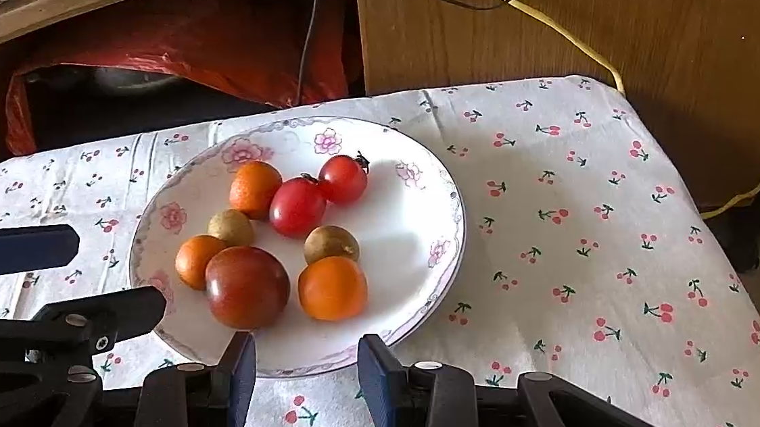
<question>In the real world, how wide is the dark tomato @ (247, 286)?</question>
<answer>approx. 41mm</answer>
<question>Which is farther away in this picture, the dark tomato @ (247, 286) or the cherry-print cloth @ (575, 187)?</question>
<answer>the cherry-print cloth</answer>
